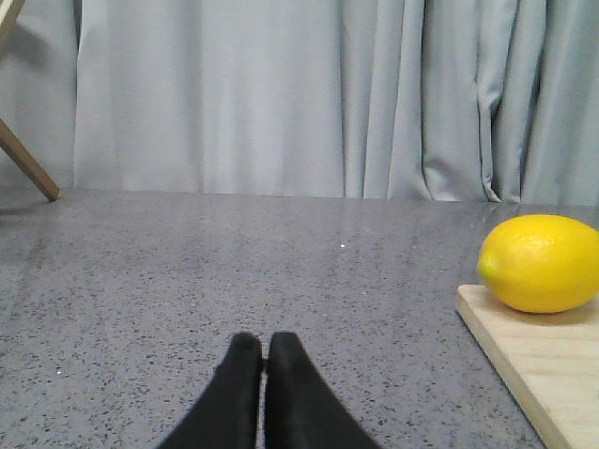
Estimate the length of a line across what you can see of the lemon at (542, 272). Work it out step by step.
Real span ~ 6.4 cm
Opposite edges: (542, 214), (542, 312)
Apparent span = 312 - 214 = 98 px
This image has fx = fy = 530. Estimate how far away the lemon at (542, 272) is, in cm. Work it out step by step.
Distance = focal length * real span / apparent span = 530 * 6.4 / 98 = 34.6 cm
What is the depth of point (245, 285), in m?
0.428
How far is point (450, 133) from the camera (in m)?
0.676
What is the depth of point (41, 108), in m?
0.694
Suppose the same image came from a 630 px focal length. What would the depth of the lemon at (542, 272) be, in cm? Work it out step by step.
Distance = focal length * real span / apparent span = 630 * 6.4 / 98 = 41.1 cm
